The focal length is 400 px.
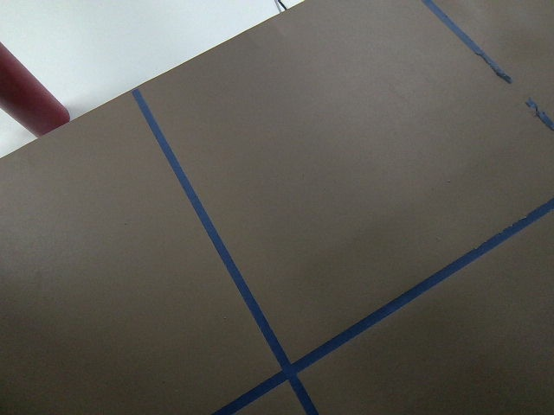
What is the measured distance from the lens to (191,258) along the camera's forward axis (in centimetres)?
44.7

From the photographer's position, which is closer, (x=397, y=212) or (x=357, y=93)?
(x=397, y=212)

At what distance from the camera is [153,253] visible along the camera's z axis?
452 millimetres

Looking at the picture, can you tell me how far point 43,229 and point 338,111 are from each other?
14.96 inches

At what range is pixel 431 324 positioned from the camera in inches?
15.92

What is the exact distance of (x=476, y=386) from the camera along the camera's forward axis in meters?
0.382

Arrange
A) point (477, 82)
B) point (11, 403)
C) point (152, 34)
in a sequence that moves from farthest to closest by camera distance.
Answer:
point (152, 34), point (477, 82), point (11, 403)

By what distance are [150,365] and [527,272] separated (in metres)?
0.399

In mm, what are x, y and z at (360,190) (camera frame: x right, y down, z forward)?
(95, -22, 459)

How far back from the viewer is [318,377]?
0.395 m

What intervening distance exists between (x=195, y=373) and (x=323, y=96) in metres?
0.353

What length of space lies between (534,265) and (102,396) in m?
0.462

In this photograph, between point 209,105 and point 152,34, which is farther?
point 152,34

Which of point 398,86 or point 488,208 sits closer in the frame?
point 488,208

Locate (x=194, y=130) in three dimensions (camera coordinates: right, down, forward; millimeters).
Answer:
(-104, -100, 503)

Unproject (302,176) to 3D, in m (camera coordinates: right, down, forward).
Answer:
(0.029, -0.039, 0.470)

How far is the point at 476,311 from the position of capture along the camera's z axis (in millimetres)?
405

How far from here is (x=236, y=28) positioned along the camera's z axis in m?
0.683

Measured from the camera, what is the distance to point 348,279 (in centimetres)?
42.6

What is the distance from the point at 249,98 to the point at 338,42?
0.142m

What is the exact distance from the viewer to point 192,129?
0.504 m

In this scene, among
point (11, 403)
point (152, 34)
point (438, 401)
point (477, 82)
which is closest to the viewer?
point (438, 401)

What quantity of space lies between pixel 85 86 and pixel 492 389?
70.7 centimetres
